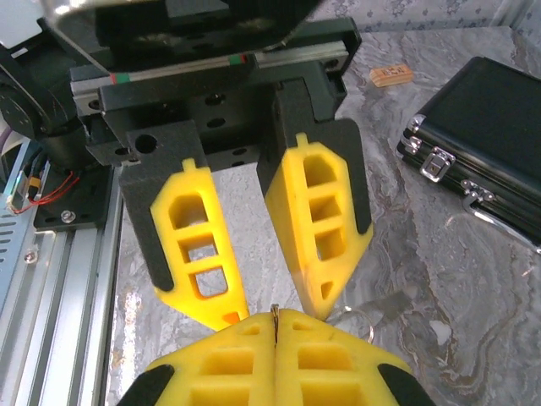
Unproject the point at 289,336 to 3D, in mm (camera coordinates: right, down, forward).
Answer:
(4, 30, 76)

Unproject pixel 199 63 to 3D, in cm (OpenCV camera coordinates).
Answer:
(-2.3, -4.5, 10.5)

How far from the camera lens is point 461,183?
14.24 inches

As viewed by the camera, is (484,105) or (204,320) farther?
(484,105)

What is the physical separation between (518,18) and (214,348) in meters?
0.87

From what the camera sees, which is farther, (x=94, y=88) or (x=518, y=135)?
(x=518, y=135)

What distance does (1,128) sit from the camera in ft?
1.29

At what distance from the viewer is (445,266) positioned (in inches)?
13.23

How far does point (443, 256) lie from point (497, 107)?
7.63 inches

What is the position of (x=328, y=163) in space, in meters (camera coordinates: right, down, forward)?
(0.019, -0.013, 0.111)

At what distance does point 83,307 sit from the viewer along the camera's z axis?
0.30m

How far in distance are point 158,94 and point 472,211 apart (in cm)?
37.9

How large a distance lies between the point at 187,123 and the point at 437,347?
0.30 m

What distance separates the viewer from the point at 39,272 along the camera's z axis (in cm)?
31.6

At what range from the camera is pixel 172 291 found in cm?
10.0

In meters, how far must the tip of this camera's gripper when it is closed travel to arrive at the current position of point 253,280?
0.23

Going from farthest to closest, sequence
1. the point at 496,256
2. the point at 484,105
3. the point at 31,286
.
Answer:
the point at 484,105
the point at 496,256
the point at 31,286

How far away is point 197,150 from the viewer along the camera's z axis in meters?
0.10

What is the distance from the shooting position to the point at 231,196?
0.38 metres

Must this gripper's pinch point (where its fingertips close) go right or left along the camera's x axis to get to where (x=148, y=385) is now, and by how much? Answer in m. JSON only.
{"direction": "left", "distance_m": 0.023}

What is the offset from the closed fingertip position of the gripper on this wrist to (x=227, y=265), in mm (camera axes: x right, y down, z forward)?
(-15, -16, 10)

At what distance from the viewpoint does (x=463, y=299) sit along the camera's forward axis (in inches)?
12.48

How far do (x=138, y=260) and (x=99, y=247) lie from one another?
50mm

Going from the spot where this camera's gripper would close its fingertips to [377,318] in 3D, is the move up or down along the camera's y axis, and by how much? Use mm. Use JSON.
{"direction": "down", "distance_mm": 71}

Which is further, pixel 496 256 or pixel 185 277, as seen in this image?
pixel 496 256

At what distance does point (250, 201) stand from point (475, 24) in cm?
66.6

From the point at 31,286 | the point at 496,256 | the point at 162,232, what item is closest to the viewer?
the point at 162,232
